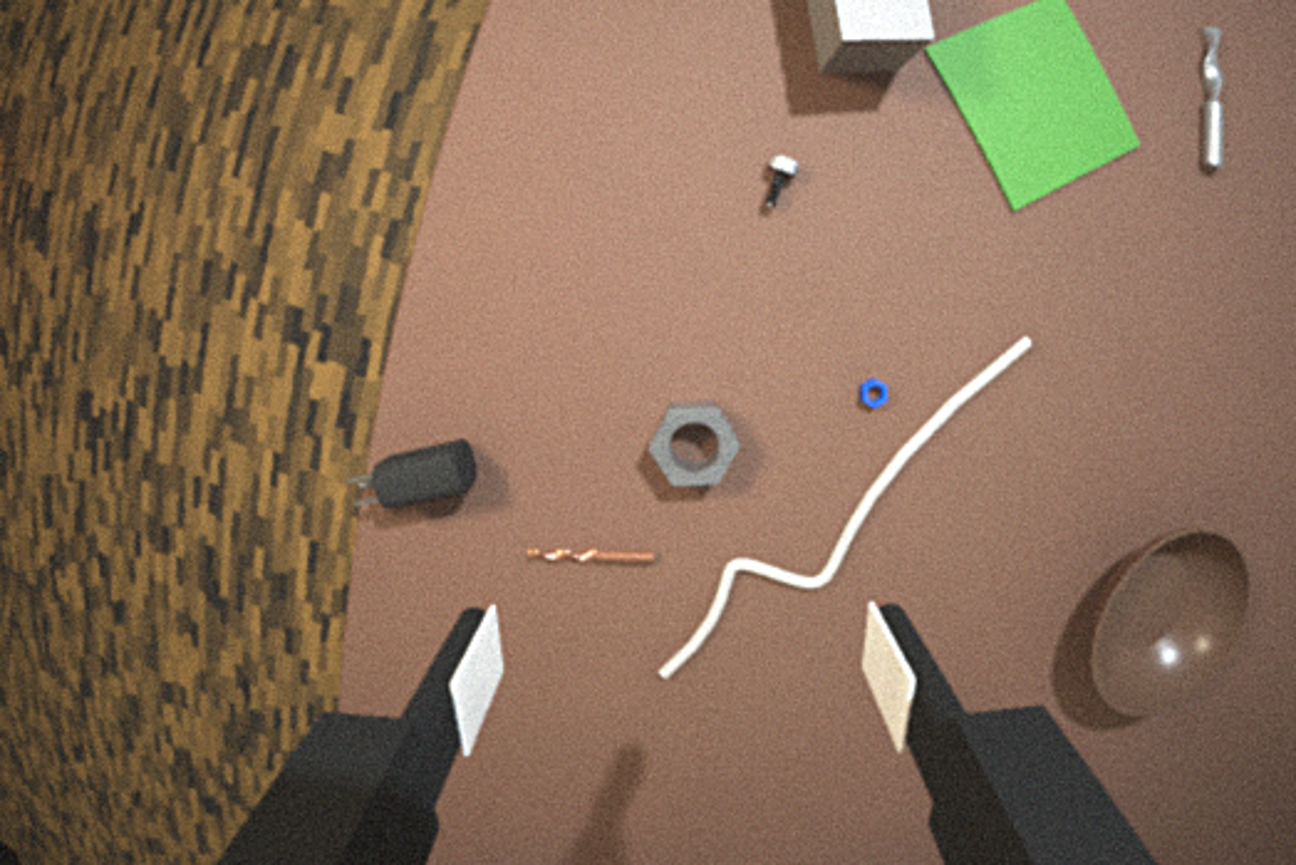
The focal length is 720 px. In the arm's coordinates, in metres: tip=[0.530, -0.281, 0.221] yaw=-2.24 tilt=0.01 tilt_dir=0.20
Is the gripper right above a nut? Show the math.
Nut: at (704, 467)
Where the gripper would land: (683, 447)
Gap right in the image: about 0.010 m
Gap up in the image: about -0.006 m
Image right, in the arm's axes = (cos(yaw), sin(yaw)) = (cos(-2.24), sin(-2.24)) = (-0.620, -0.784)
Image up, in the arm's axes = (-sin(yaw), cos(yaw)) = (0.784, -0.620)
Move = gap right * image right + gap up * image up = 0.010 * (-0.620, -0.784) + (-0.006) * (0.784, -0.620) = (-0.011, -0.004) m
Target = tip + move = (0.530, -0.281) + (-0.011, -0.004) = (0.519, -0.285) m
Length of the move = sqrt((-0.011)^2 + (-0.004)^2) = 0.012 m
Lined up (within 0.02 m)? 0.012 < 0.02, so yes
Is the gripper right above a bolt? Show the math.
Bolt: at (779, 177)
Where the gripper would land: (683, 447)
Gap right in the image: about 0.048 m
Gap up in the image: about 0.136 m
Image right, in the arm's axes = (cos(yaw), sin(yaw)) = (cos(-2.24), sin(-2.24)) = (-0.620, -0.784)
Image up, in the arm's axes = (-sin(yaw), cos(yaw)) = (0.784, -0.620)
Move = gap right * image right + gap up * image up = 0.048 * (-0.620, -0.784) + 0.136 * (0.784, -0.620) = (0.077, -0.122) m
Target = tip + move = (0.530, -0.281) + (0.077, -0.122) = (0.607, -0.403) m
Length of the move = sqrt(0.077^2 + (-0.122)^2) = 0.144 m
Lined up (within 0.02 m)? 0.144 >= 0.02, so no
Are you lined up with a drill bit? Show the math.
Drill bit: at (595, 556)
Where the gripper would land: (683, 447)
Gap right in the image: about -0.047 m
Gap up in the image: about -0.058 m
Image right, in the arm's axes = (cos(yaw), sin(yaw)) = (cos(-2.24), sin(-2.24)) = (-0.620, -0.784)
Image up, in the arm's axes = (-sin(yaw), cos(yaw)) = (0.784, -0.620)
Move = gap right * image right + gap up * image up = -0.047 * (-0.620, -0.784) + (-0.058) * (0.784, -0.620) = (-0.016, 0.073) m
Target = tip + move = (0.530, -0.281) + (-0.016, 0.073) = (0.514, -0.208) m
Length of the move = sqrt((-0.016)^2 + 0.073^2) = 0.075 m
Lined up (within 0.02 m)? 0.075 >= 0.02, so no
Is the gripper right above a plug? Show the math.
Plug: at (420, 474)
Where the gripper would land: (683, 447)
Gap right in the image: about -0.130 m
Gap up in the image: about -0.003 m
Image right, in the arm's axes = (cos(yaw), sin(yaw)) = (cos(-2.24), sin(-2.24)) = (-0.620, -0.784)
Image up, in the arm's axes = (-sin(yaw), cos(yaw)) = (0.784, -0.620)
Move = gap right * image right + gap up * image up = -0.130 * (-0.620, -0.784) + (-0.003) * (0.784, -0.620) = (0.078, 0.104) m
Target = tip + move = (0.530, -0.281) + (0.078, 0.104) = (0.608, -0.177) m
Length of the move = sqrt(0.078^2 + 0.104^2) = 0.130 m
Lined up (within 0.02 m)? 0.130 >= 0.02, so no
